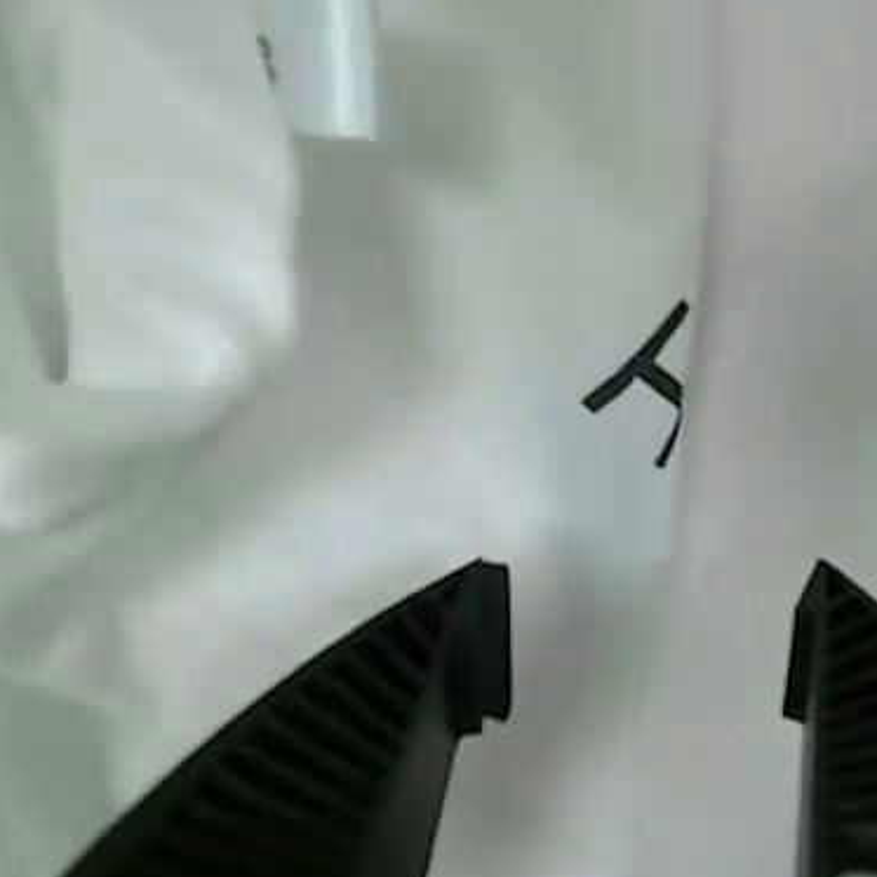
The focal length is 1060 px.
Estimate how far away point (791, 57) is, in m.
0.135
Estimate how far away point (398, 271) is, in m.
0.138
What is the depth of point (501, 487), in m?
0.158
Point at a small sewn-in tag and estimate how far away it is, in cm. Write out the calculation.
Location: (325, 50)
Edges: (263, 51), (376, 49)
Size in pixels = sqrt((376 - 263)^2 + (51 - 49)^2) = 113 px
Real size ≈ 1.3 cm
Distance from the camera = focal length * real size / size in pixels = 1060 * 1.3 / 113 = 12.2 cm
